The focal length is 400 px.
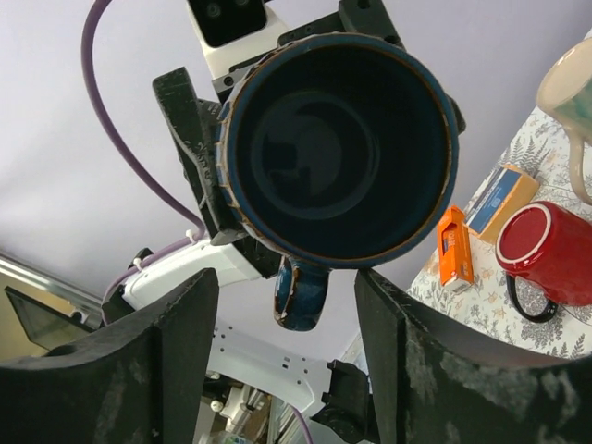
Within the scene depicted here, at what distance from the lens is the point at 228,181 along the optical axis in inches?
4.87

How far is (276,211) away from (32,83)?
0.79m

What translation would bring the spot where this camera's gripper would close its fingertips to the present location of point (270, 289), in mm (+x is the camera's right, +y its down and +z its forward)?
(-51, 122, 698)

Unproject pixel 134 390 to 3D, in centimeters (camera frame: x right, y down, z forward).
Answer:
(-2.9, 3.0, 7.0)

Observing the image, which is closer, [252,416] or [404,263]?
[404,263]

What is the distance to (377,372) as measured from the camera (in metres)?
0.11

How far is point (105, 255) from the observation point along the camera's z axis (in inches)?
33.37

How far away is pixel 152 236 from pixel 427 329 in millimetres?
812

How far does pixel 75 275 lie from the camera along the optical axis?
34.03 inches

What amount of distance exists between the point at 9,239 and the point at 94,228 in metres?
0.20

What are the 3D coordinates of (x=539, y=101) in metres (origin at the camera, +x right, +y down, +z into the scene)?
(0.246, -0.122, 0.406)

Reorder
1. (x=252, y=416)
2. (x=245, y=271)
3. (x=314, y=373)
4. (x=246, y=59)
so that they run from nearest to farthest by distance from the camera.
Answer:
1. (x=246, y=59)
2. (x=245, y=271)
3. (x=314, y=373)
4. (x=252, y=416)

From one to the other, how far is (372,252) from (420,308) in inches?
1.58

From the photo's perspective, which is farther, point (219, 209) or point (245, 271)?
point (245, 271)

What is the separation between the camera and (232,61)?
24.1cm

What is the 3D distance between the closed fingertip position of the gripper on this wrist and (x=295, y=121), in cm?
6.4

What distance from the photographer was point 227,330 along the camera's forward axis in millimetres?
531

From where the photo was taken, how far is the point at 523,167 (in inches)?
24.29

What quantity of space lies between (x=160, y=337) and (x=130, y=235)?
811 millimetres

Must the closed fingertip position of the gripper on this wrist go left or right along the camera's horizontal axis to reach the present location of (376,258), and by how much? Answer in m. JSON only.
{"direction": "right", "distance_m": 0.031}

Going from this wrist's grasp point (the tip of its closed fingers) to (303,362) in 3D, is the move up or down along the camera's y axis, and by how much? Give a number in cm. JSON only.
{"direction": "down", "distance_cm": 17.1}

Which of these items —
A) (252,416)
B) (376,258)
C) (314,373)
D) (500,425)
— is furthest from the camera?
(252,416)

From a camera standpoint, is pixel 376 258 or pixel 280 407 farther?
pixel 280 407

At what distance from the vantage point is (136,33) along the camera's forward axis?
0.69 m

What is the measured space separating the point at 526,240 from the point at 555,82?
157 mm

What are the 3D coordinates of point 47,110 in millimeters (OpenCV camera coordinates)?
(-472, -212, 747)

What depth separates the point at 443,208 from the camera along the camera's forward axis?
0.14 meters
